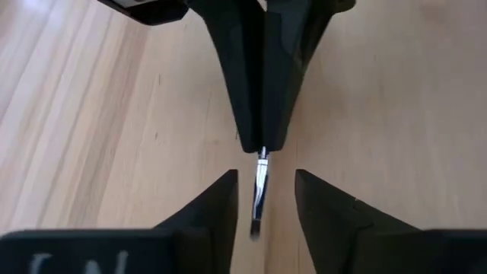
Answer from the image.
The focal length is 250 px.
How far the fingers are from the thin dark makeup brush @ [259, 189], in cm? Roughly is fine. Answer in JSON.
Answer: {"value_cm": 1}
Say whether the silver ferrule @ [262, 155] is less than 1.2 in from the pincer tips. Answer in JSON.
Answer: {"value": true}
